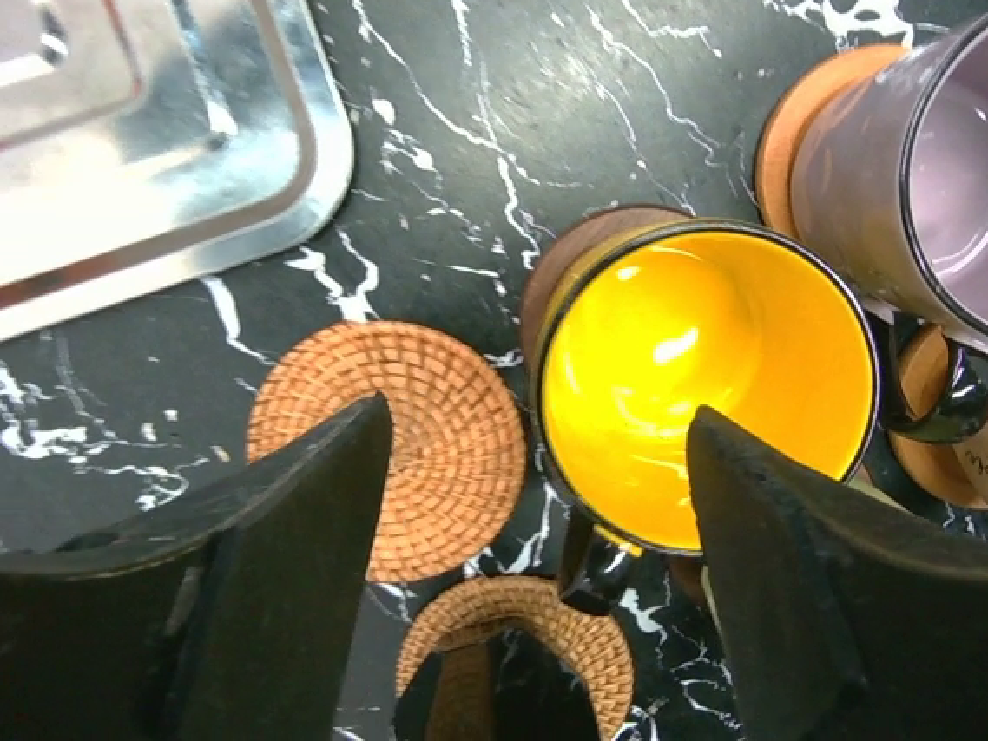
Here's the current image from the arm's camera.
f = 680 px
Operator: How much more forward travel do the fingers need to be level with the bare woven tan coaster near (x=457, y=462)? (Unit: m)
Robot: 0.049 m.
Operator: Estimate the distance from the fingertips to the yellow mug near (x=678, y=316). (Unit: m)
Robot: 0.114 m.
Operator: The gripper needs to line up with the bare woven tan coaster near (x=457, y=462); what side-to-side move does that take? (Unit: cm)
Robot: 3.2 cm to the left.
